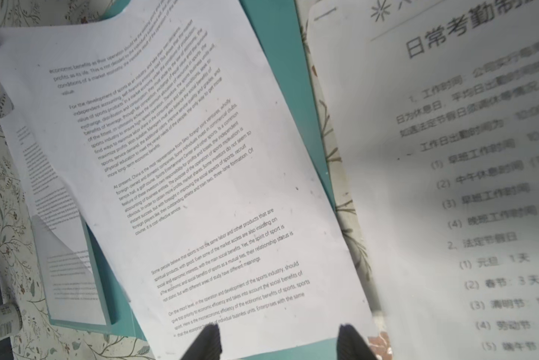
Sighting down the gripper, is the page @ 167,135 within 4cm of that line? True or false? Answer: false
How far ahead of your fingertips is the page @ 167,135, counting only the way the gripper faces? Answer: about 15.6cm
